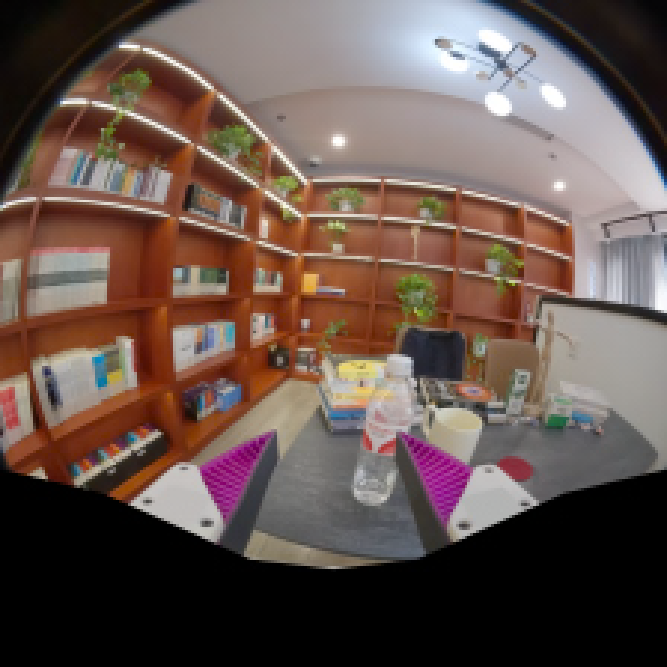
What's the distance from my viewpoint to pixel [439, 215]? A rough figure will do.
228 cm
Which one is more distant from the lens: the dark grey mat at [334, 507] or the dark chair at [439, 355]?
The dark chair
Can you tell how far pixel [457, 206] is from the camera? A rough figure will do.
216 cm
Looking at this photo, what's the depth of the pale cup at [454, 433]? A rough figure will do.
34 cm
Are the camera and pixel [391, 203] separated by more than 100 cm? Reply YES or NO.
YES
